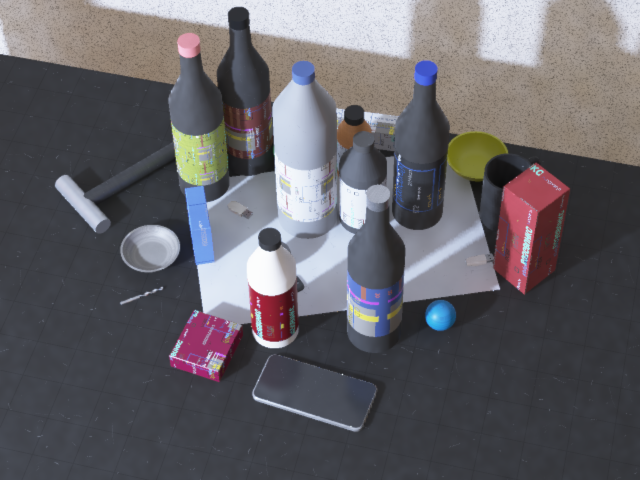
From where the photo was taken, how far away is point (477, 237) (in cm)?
220.8

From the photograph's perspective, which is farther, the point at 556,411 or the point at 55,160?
the point at 55,160

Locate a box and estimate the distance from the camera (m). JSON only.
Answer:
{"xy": [199, 225], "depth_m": 2.123}

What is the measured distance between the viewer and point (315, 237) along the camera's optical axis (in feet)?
7.254

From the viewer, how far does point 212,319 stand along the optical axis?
2092mm

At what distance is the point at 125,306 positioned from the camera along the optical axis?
2.140 meters

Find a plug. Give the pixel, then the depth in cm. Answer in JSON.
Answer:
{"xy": [239, 209], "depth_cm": 223.7}

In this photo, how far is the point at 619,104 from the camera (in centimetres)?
260.3

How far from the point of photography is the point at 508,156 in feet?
7.155

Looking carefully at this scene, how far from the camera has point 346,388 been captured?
2042mm

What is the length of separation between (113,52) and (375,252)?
107.3 cm

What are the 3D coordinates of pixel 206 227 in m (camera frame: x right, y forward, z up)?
(-0.160, 2.121, 0.018)

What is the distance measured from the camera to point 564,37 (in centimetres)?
251.3

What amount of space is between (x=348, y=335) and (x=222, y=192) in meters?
0.318

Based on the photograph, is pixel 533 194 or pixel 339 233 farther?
pixel 339 233

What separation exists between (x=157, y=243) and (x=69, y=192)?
15.9 cm

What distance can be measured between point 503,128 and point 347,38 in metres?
0.332

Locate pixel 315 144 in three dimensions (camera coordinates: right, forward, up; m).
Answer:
(-0.006, 2.049, 0.130)
